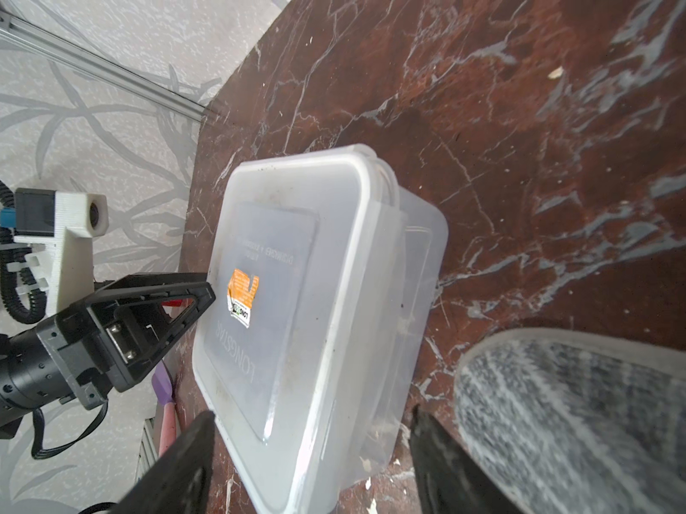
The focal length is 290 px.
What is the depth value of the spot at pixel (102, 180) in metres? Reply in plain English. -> It's roughly 0.587 metres from the lens.
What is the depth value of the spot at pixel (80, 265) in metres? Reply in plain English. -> It's roughly 0.203 metres from the lens.
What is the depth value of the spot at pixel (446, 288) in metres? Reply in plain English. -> It's roughly 0.178 metres from the lens.
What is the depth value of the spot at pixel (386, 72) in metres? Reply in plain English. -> It's roughly 0.240 metres from the lens.
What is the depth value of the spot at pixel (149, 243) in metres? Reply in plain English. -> It's roughly 0.653 metres from the lens.
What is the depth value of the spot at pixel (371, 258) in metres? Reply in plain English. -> It's roughly 0.121 metres from the lens.
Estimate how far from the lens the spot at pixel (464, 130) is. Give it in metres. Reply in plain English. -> The camera is 0.184 metres from the spot at pixel (464, 130).
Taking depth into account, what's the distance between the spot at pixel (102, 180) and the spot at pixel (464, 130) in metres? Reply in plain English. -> I get 0.734 metres.
